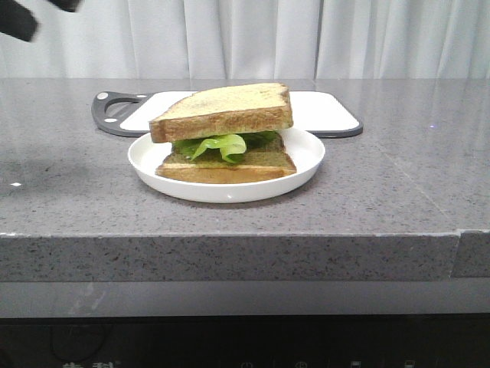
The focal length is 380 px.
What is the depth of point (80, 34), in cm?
82.6
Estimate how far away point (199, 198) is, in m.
0.287
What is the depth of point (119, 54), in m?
0.834
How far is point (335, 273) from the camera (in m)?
0.271
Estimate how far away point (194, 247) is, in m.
0.262
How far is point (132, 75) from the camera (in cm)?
84.8
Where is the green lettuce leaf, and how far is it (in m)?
(193, 148), 0.316 m
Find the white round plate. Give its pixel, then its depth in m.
(145, 156), 0.371 m
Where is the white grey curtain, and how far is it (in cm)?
(78, 40), 83.0 cm
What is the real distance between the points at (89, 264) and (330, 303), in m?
0.189
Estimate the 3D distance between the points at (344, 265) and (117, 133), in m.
0.316
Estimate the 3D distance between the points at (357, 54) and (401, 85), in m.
0.125
